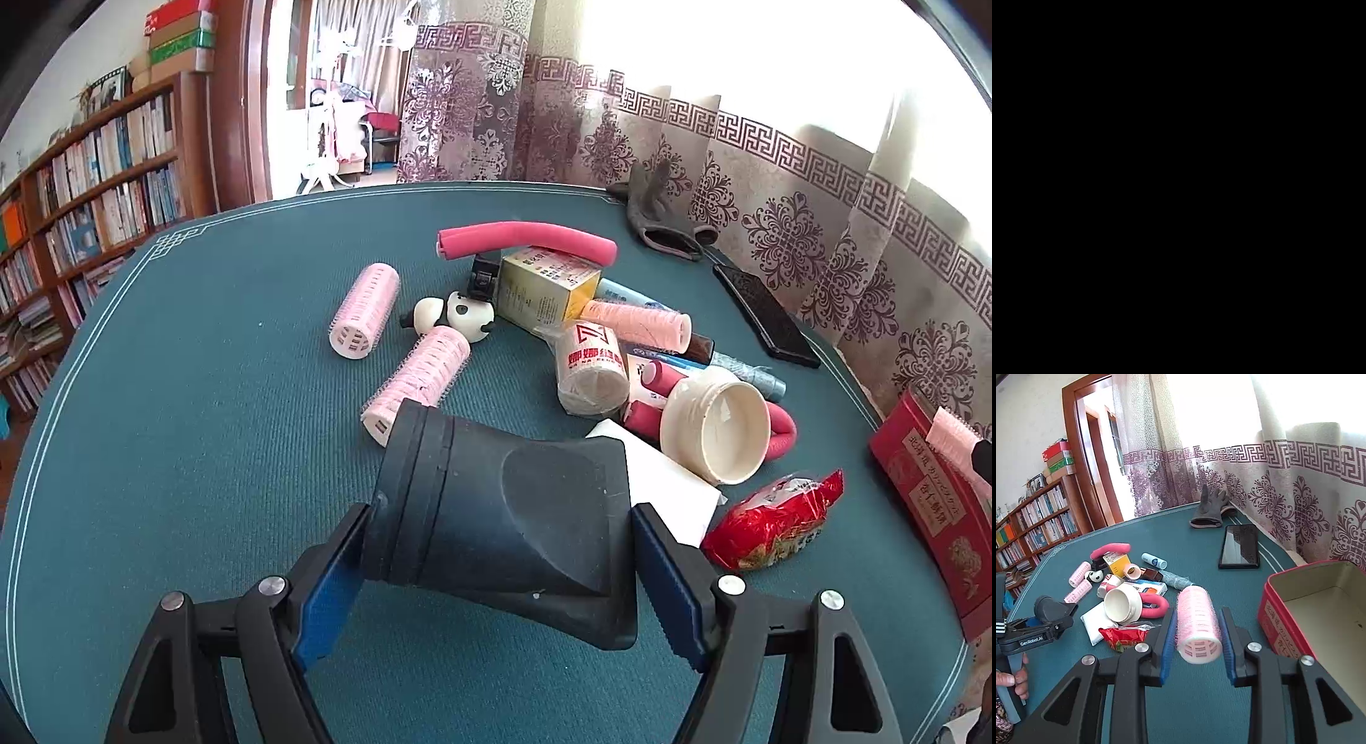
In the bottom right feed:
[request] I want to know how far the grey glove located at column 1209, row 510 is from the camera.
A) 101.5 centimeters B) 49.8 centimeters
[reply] B
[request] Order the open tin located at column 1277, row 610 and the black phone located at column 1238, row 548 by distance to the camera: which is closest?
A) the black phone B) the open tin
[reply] B
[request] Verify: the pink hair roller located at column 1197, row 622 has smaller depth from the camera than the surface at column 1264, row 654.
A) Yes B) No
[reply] B
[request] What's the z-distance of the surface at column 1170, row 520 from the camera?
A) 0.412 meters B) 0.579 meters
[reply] B
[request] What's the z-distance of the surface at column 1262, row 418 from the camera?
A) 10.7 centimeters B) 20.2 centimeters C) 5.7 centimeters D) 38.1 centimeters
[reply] B
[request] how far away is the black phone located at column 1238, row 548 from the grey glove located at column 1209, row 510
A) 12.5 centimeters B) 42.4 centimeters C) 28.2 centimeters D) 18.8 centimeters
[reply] D
